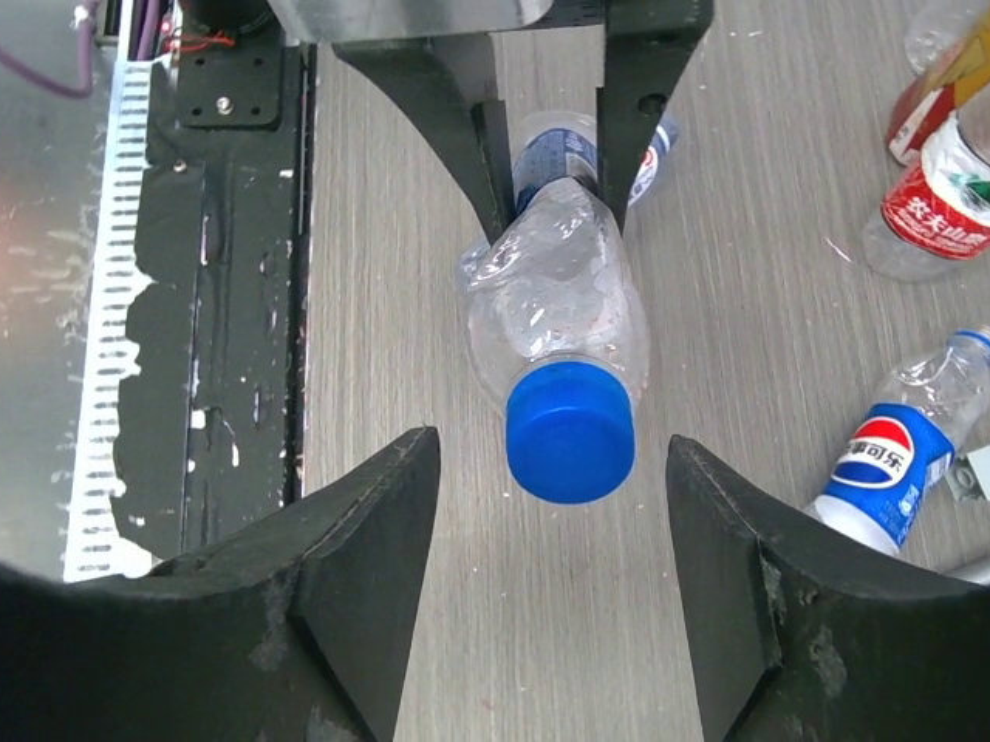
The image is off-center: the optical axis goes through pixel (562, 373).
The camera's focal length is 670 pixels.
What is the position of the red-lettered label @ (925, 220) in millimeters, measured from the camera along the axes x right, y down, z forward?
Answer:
(227, -96, 414)
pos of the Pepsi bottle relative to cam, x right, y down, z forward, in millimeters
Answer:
(236, 14, 422)
